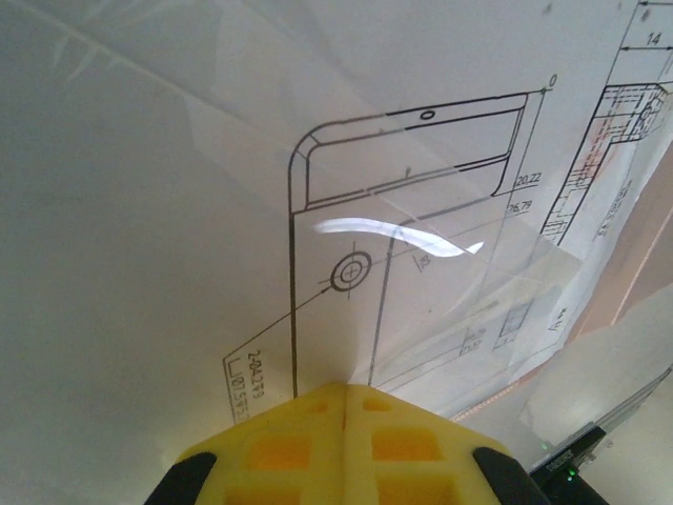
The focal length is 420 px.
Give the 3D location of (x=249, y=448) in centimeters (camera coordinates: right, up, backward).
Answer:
(-1.4, -3.2, -6.6)

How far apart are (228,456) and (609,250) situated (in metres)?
0.13

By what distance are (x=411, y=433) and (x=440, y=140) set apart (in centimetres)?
5.0

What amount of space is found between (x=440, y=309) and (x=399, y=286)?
0.02 metres

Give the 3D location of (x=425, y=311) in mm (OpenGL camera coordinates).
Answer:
(19, -13, -91)

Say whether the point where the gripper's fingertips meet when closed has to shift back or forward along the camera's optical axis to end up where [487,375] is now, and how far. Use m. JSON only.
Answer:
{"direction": "forward", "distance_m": 0.042}

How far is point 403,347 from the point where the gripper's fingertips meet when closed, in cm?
1.9

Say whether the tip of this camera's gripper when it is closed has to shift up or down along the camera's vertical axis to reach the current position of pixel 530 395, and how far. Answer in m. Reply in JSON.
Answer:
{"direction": "down", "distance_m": 0.029}

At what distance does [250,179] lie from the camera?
51mm

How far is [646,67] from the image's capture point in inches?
3.35

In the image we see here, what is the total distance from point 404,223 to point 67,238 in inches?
1.90

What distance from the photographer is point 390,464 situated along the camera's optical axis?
0.06 metres

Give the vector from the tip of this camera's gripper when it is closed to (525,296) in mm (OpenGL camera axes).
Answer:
(51, 23, -21)

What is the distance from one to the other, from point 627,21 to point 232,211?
7.8 cm

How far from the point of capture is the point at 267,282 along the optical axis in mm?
62

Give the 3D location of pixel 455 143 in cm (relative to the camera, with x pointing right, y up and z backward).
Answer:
(1.9, 1.7, -6.6)

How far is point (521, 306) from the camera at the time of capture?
11.8 centimetres

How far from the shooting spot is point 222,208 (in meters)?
0.05

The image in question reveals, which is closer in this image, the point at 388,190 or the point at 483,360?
the point at 388,190

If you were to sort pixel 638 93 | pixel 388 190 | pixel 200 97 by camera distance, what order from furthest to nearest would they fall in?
pixel 638 93 → pixel 388 190 → pixel 200 97

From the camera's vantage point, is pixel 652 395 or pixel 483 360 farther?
pixel 652 395

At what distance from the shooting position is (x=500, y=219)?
8.6 cm

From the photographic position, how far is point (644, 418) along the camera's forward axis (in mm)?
595

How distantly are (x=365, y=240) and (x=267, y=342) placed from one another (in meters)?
0.02

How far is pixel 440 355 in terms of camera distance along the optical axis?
4.24 inches

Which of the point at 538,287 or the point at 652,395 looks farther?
the point at 652,395

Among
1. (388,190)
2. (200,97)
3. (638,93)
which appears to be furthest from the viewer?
(638,93)
